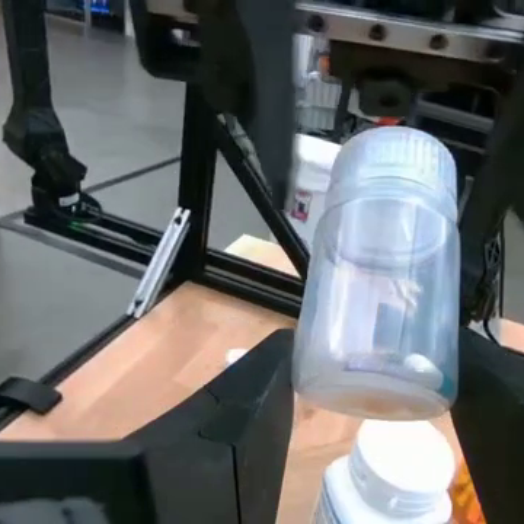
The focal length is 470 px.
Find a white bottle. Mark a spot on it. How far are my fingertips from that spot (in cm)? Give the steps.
Where the fingertips would meet: pixel (365, 344), depth ≈ 10.9 cm
White bottle: pixel (384, 482), depth ≈ 16.8 cm
Ahead = object depth - fingertip depth = 16.8 - 10.9 = 5.9 cm
Right of the fingertips ≈ 1.3 cm
Down from the fingertips ≈ 6.0 cm
Distance = sqrt(ahead^2 + right^2 + down^2) = sqrt(5.9^2 + 1.3^2 + 6.0^2) = 8.5 cm
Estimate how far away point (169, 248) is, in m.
0.594
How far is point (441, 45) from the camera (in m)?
0.163
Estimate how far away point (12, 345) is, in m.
1.594
